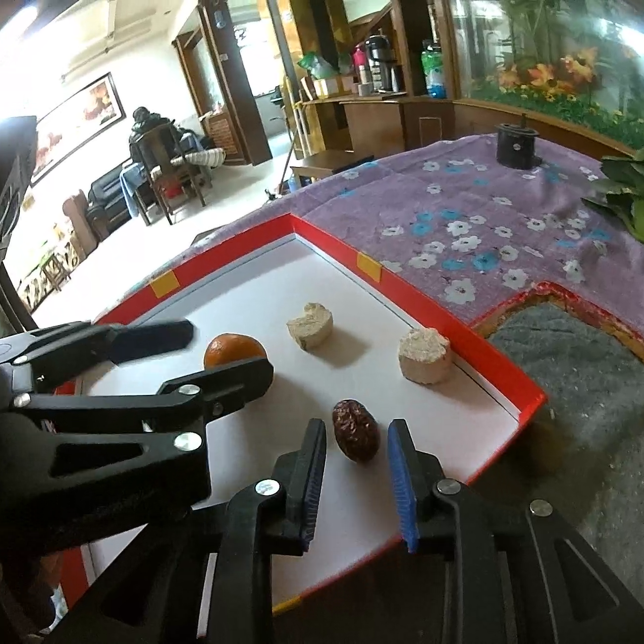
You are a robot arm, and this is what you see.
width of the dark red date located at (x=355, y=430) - 19 millimetres
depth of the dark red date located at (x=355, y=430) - 126 millimetres
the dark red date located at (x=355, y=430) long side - 30 millimetres
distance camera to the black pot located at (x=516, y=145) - 313 millimetres
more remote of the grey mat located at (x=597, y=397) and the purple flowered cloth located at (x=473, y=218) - The purple flowered cloth
